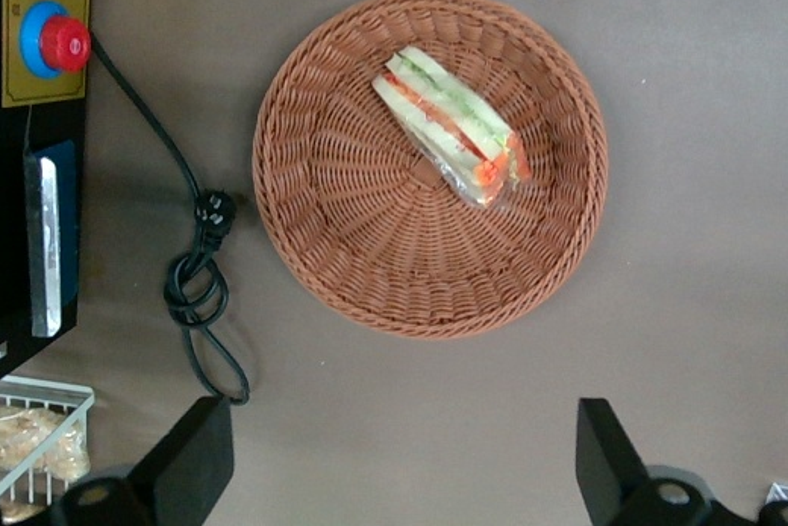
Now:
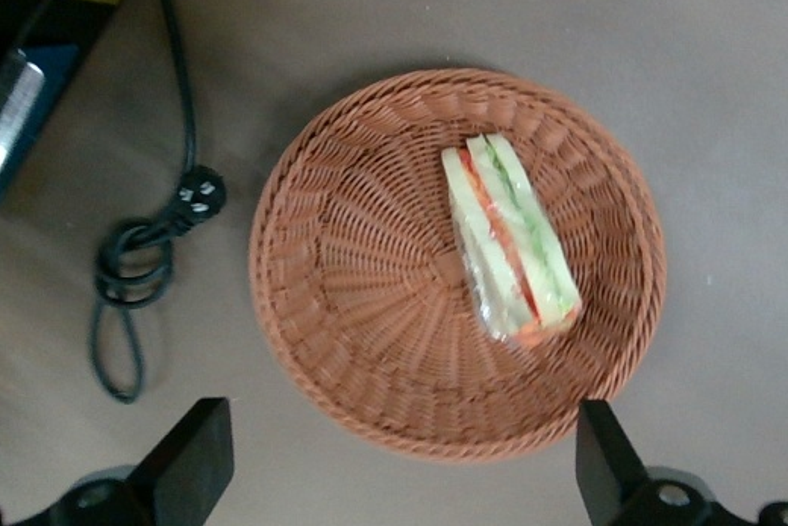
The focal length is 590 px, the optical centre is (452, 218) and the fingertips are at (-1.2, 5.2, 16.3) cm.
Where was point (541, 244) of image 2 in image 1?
[467, 106]
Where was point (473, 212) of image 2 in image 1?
[410, 111]
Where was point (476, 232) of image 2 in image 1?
[417, 123]
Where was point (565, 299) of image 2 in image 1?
[498, 133]
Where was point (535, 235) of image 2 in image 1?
[460, 102]
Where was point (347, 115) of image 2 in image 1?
[283, 88]
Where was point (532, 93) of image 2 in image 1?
out of view
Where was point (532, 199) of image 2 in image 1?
[451, 79]
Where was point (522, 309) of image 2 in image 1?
[469, 157]
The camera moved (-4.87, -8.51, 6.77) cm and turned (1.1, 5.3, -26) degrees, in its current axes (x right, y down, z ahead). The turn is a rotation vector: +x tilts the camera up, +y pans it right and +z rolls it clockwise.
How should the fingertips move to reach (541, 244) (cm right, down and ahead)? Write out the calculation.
In image 1: (467, 106)
Lens distortion: small
With the camera's turn undone = (467, 106) rotated by (-1.1, -5.3, 26) degrees = (459, 123)
Parallax in y = 123 - 244 = -121 px
Pixels from centre = 123 - 218 = -95 px
Depth = (focal length * move down - pixels from centre * move ahead) / parallax = (590 * (-8.51) - (-95) * 6.77) / (-121) = (-5020.9 - (-643.15)) / (-121) = -4377.75 / (-121) = 36.2 cm
Right of the camera = (x - centre x) * depth / focal length = (541 - 452) * 36.2 / 590 = 5.5 cm
Down from the camera = (y - centre y) * depth / focal length = (244 - 218) * 36.2 / 590 = 1.6 cm
Offset = (right, down, depth) - fingertips = (5.5, 1.6, 36.2) - (-1.2, 5.2, 16.3) = (6.7, -3.6, 19.9) cm
Between the fingers? no
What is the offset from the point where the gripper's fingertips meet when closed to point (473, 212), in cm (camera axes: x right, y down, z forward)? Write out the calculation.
In image 1: (410, 111)
Lens distortion: small
With the camera's turn undone = (410, 111) rotated by (-1.1, -5.3, 26) degrees = (406, 102)
Parallax in y = 102 - 212 = -110 px
Pixels from centre = 102 - 218 = -116 px
Depth = (focal length * move down - pixels from centre * move ahead) / parallax = (590 * (-8.51) - (-116) * 6.77) / (-110) = (-5020.9 - (-785.32)) / (-110) = -4235.58 / (-110) = 38.5 cm
Right of the camera = (x - centre x) * depth / focal length = (473 - 452) * 38.5 / 590 = 1.4 cm
Down from the camera = (y - centre y) * depth / focal length = (212 - 218) * 38.5 / 590 = -0.4 cm
Offset = (right, down, depth) - fingertips = (1.4, -0.4, 38.5) - (-1.2, 5.2, 16.3) = (2.6, -5.6, 22.2) cm
Between the fingers? no
